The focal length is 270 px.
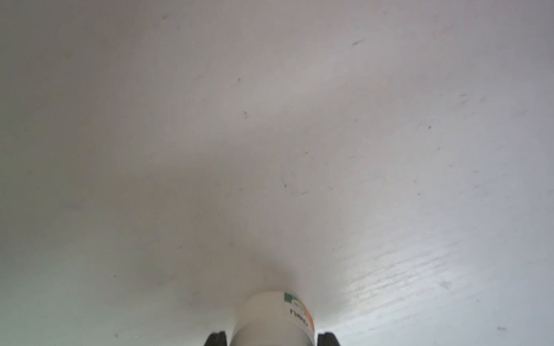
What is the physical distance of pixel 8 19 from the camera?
0.354 feet

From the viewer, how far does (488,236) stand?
4.05 inches

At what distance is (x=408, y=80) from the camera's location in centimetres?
10.1

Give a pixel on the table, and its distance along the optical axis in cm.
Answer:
(312, 125), 10.4 cm

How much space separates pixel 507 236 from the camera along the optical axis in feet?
0.336

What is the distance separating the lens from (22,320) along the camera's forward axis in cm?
11.7

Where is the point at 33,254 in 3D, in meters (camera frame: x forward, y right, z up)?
(0.114, -0.107, -0.034)

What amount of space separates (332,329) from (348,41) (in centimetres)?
10.8

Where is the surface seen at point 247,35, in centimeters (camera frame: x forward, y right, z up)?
(10.3, -1.1, 4.7)

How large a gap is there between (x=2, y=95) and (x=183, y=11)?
0.081 metres

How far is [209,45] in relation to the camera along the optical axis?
0.104m

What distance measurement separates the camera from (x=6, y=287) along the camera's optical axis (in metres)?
0.116

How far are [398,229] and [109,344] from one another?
0.446ft

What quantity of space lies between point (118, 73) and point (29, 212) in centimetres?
6.9

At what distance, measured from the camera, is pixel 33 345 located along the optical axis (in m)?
0.118
